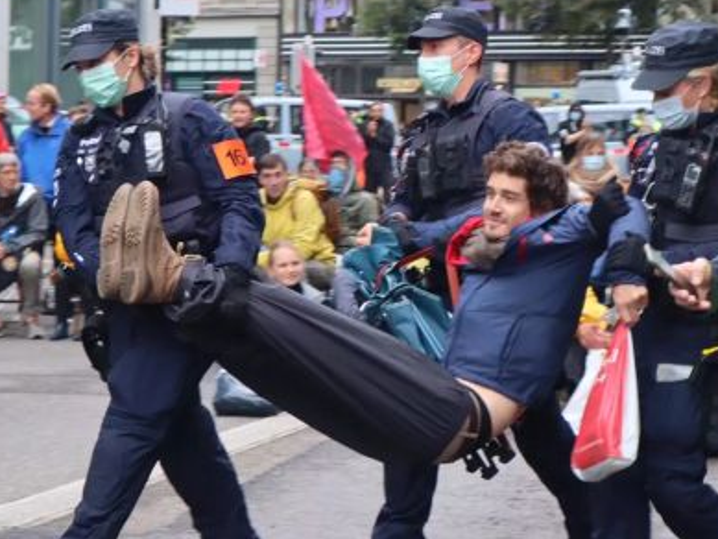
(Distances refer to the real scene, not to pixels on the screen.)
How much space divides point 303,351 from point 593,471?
814 mm

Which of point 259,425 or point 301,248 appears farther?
point 301,248

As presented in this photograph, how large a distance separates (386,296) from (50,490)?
8.89ft

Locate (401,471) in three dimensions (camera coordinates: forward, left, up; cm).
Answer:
(606, -13, -63)

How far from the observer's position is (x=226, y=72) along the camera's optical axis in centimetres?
6391

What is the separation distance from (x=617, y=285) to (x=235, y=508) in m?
1.54

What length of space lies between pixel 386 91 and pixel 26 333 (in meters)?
44.6

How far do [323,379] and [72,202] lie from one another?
1.24 meters

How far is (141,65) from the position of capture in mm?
5835

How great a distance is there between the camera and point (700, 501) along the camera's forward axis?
525 centimetres

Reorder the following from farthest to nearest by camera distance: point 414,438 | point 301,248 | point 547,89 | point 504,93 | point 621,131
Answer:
point 547,89
point 621,131
point 301,248
point 504,93
point 414,438

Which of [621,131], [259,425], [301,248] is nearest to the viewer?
[259,425]

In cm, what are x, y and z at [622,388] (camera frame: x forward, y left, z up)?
(486, -66, -30)

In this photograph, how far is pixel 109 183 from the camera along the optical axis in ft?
18.7

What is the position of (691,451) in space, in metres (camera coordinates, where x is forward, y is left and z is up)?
(5.22, -0.89, -0.49)

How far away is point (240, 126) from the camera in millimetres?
16759

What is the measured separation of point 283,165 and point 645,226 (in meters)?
9.24

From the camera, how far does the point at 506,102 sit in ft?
21.0

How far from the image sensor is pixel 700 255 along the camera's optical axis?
556 centimetres

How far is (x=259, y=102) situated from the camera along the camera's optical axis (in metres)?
30.3

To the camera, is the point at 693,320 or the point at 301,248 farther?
the point at 301,248

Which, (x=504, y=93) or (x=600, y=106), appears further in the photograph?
(x=600, y=106)

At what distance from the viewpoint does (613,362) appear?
488cm
